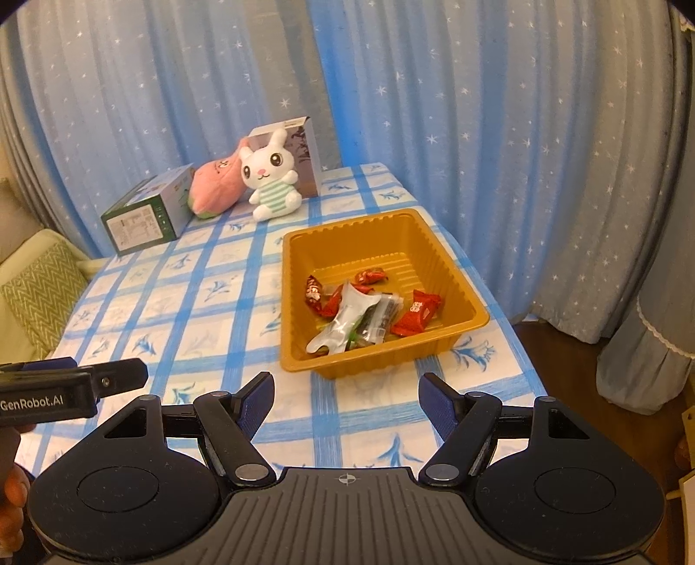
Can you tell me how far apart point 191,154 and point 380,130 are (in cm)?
63.1

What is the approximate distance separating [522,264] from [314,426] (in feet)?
3.369

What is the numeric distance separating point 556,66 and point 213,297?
103.1cm

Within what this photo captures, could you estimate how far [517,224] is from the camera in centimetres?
94.6

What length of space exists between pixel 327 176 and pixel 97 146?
981 mm

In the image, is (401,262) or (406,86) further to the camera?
(406,86)

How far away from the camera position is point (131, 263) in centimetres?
67.0

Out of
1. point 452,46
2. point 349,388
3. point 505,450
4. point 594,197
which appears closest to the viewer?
point 505,450

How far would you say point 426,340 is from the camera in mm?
304

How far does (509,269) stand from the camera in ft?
3.500

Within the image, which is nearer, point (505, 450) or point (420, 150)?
point (505, 450)

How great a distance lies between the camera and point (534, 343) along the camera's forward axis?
3.963 feet

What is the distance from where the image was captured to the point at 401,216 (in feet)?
1.637

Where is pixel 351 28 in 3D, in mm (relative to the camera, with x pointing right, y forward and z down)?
(16, 638, -718)

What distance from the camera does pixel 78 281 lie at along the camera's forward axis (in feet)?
3.578

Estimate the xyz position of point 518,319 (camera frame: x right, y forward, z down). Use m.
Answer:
(0.733, 1.247, 0.078)

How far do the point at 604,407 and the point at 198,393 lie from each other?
134.9 cm

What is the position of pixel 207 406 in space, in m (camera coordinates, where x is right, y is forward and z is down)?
(-0.039, 0.084, 0.030)

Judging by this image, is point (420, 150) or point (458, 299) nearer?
point (458, 299)

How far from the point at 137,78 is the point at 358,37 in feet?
2.313

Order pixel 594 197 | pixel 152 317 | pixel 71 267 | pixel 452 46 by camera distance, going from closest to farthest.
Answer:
pixel 152 317 → pixel 452 46 → pixel 594 197 → pixel 71 267

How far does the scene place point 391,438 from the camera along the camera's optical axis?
298mm

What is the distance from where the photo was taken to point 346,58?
0.710 meters
